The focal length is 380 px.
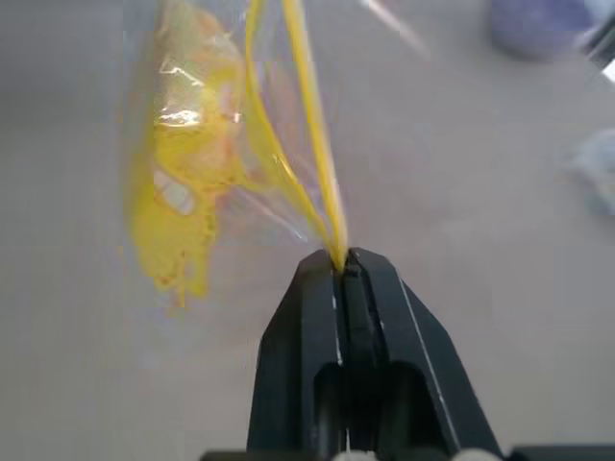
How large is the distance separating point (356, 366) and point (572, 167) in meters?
0.41

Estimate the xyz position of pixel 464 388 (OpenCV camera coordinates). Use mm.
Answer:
(25, 25, 58)

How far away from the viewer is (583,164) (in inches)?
14.65

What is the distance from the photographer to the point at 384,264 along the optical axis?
0.260 feet

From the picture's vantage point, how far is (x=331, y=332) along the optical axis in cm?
6.4

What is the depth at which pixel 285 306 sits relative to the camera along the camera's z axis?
2.87 inches

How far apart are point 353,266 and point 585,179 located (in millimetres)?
391

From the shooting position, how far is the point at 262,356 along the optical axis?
63 mm

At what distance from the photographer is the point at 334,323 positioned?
0.07 m

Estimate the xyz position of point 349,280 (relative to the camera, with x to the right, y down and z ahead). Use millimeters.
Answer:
(10, 10, 77)

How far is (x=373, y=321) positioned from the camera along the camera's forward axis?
0.07m

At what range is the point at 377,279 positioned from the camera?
0.07 metres

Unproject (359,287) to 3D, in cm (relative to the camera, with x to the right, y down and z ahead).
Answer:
(1.2, 1.2, 7.5)

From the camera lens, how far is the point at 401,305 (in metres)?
0.07
